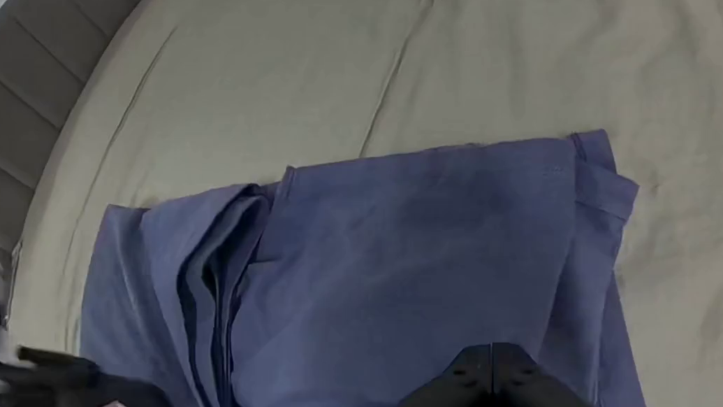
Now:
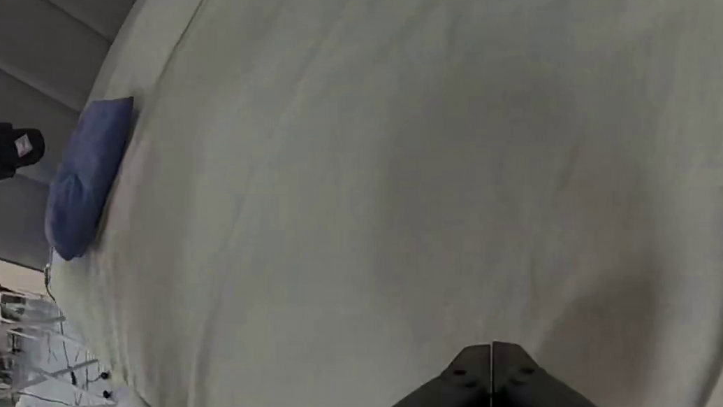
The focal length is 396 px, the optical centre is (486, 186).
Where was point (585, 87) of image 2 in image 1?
[289, 151]
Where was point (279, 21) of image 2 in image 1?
[171, 124]
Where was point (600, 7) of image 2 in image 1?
[308, 104]
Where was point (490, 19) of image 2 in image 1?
[261, 119]
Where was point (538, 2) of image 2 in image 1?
[283, 106]
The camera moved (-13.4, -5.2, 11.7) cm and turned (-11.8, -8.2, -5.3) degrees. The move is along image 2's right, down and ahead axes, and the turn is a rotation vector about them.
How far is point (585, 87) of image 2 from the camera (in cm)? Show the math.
Match in image 1: (289, 151)
Lens distortion: too large to triangulate
Depth ≈ 14.5 cm
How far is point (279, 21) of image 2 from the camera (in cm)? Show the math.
Match in image 1: (171, 124)
Lens distortion: too large to triangulate
Depth ≈ 23.8 cm
